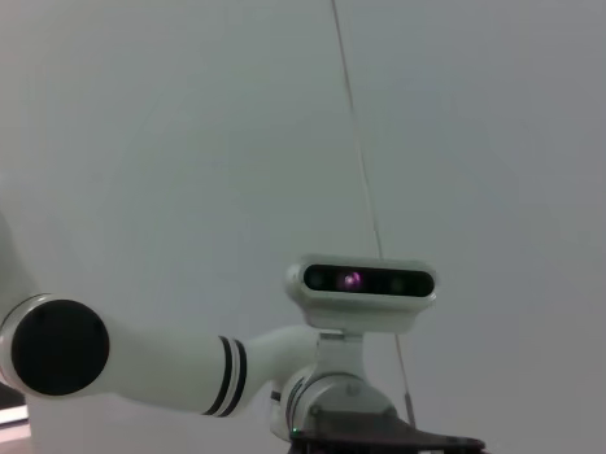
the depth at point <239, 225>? About 825 mm.
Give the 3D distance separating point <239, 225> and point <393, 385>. About 229 mm.
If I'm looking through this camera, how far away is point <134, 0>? About 835 mm.
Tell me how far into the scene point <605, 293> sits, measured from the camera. About 790 mm.
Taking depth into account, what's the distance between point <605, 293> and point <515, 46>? About 267 mm.
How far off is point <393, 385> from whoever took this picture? About 806 mm.
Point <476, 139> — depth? About 817 mm.
